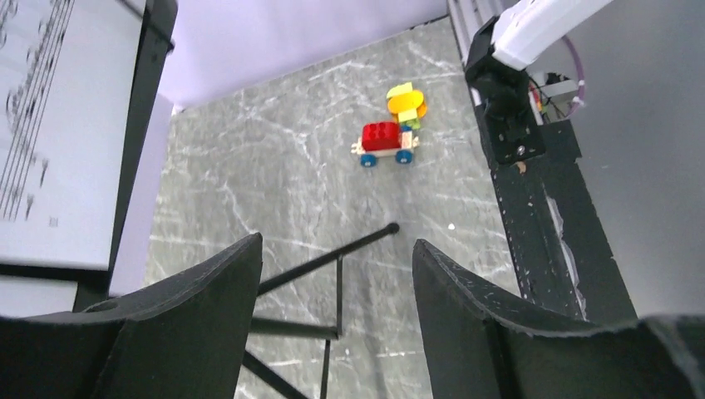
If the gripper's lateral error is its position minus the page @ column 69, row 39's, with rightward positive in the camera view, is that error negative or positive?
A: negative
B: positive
B
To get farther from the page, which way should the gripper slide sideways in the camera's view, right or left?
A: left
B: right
B
